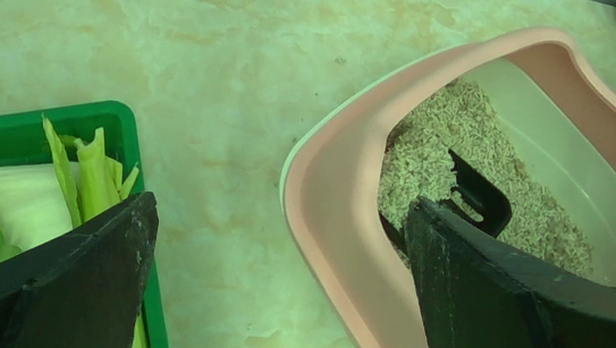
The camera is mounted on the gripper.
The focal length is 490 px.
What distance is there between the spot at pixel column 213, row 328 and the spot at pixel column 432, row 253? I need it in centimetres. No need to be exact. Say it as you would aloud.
Thirty-two centimetres
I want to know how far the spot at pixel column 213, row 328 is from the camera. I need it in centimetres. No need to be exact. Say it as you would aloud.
Forty-one centimetres
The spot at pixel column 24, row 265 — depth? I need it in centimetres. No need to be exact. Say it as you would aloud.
Nine centimetres
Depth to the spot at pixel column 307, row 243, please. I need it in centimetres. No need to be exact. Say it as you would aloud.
Thirty-four centimetres
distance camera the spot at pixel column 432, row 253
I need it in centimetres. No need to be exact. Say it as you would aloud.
Thirteen centimetres
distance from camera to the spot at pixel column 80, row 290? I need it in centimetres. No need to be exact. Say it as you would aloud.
Nine centimetres
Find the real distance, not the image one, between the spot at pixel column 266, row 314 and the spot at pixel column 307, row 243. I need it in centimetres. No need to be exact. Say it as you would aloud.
Eleven centimetres
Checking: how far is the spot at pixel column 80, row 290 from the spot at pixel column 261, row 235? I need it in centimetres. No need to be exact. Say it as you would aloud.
Thirty-five centimetres
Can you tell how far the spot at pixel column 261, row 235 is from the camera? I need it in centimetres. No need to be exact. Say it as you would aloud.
Forty-four centimetres
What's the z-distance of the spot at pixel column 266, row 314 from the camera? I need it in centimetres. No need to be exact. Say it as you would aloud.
Forty-two centimetres
